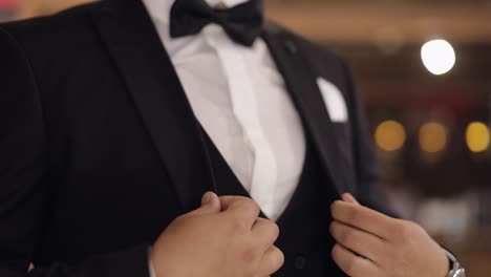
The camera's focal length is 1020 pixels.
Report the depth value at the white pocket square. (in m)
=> 1.23 m
